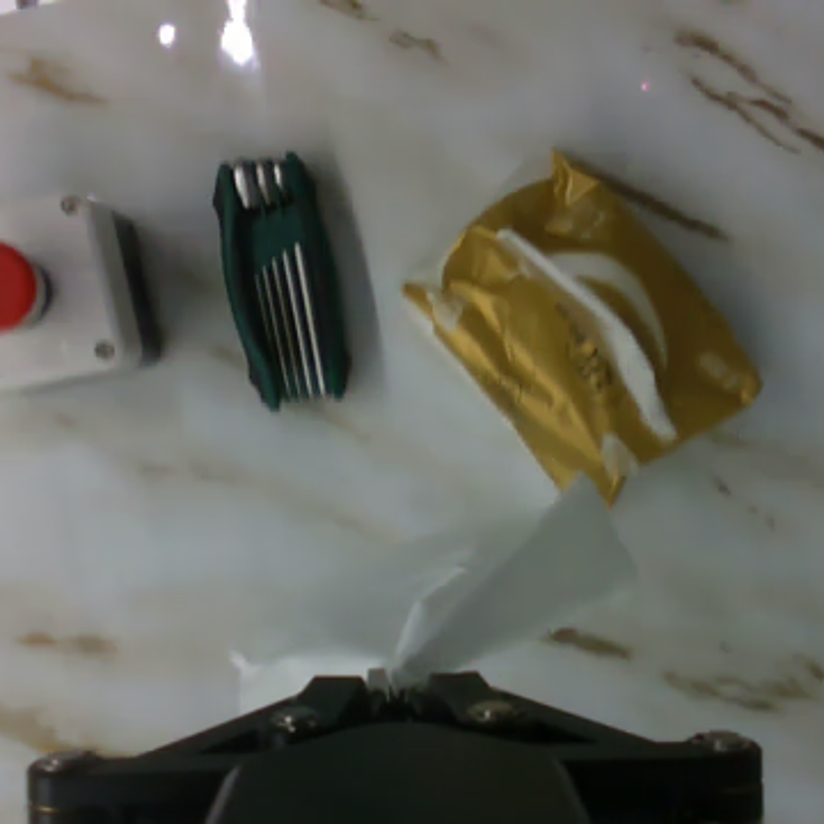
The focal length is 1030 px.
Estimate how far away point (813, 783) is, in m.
0.474
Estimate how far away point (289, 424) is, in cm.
46.4
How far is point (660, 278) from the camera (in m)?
0.421
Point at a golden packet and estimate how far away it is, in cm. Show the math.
Pixel: (582, 330)
Endpoints: (485, 213), (676, 445)
Size in pixels = sqrt((676 - 485)^2 + (445 - 213)^2) = 301 px
Physical size ≈ 11.9 cm
Distance = focal length * physical size / size in pixels = 1030 * 11.9 / 301 = 40.7 cm
